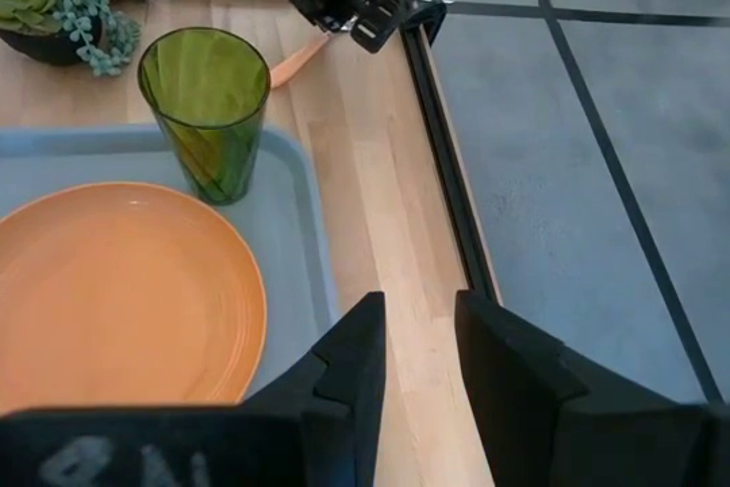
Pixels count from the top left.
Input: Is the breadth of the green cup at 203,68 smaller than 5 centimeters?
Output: No.
